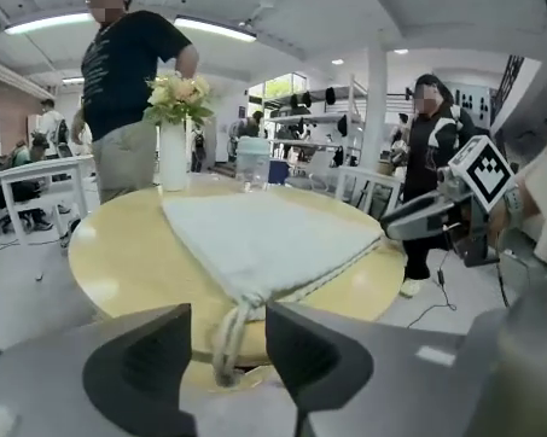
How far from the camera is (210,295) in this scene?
14.0 cm

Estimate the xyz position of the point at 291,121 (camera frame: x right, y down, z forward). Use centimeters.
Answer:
(40.2, -185.2, 330.2)

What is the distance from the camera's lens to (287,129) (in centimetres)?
358.5

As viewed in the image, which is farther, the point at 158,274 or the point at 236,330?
the point at 158,274

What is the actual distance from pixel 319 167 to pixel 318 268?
8.803 ft

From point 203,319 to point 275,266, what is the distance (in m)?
0.089

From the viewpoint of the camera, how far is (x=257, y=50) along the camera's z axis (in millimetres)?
2921

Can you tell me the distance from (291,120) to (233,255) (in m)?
3.576

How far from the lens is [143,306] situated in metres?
0.110

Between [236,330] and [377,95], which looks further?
[377,95]

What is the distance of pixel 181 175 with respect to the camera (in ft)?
1.428

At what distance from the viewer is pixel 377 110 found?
7.967 feet

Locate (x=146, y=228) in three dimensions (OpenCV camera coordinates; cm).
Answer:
(-17.9, 1.6, 21.9)

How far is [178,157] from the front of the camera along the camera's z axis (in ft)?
1.352

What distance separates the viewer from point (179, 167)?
1.388 ft

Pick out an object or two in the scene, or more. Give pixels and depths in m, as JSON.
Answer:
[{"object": "flower vase", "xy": [172, 146], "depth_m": 0.390}]

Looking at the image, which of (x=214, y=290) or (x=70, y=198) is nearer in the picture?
(x=214, y=290)

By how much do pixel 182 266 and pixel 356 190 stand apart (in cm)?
305.8
